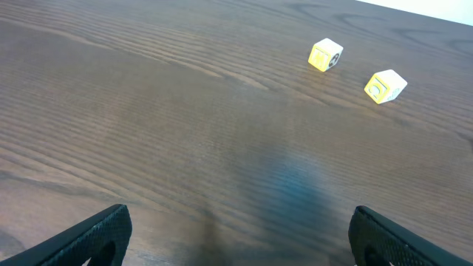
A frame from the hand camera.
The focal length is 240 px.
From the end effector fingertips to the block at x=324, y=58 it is 29.5 centimetres.
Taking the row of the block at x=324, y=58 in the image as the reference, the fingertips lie below it.
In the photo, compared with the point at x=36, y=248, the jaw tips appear higher.
